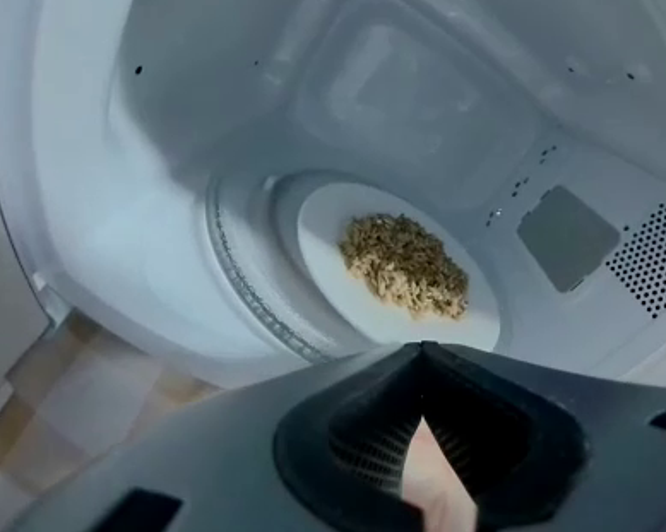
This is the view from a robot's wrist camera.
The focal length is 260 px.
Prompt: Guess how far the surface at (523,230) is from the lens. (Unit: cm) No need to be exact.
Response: 22

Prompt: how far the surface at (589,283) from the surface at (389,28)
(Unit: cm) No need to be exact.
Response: 30

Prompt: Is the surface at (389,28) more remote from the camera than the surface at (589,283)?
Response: Yes

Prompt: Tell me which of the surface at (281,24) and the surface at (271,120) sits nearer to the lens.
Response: surface at (281,24)

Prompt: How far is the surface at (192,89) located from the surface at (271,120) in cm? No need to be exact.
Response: 12

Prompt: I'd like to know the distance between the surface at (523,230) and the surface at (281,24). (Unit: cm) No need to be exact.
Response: 30

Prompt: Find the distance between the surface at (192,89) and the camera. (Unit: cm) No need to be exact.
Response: 13

